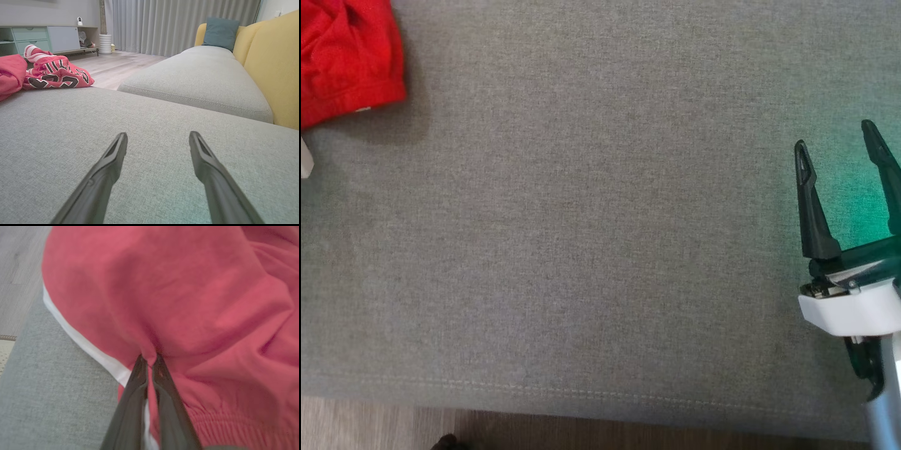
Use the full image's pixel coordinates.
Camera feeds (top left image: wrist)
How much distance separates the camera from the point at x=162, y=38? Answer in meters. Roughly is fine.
3.54 meters from the camera.
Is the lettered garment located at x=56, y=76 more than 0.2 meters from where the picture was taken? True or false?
True
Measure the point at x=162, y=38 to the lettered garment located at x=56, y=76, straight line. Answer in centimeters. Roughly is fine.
Approximately 355 centimeters.
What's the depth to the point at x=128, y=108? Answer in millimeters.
About 292 millimeters.
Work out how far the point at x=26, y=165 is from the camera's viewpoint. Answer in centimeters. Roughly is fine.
It's 16 centimeters away.
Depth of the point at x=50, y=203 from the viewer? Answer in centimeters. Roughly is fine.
Its depth is about 13 centimeters.
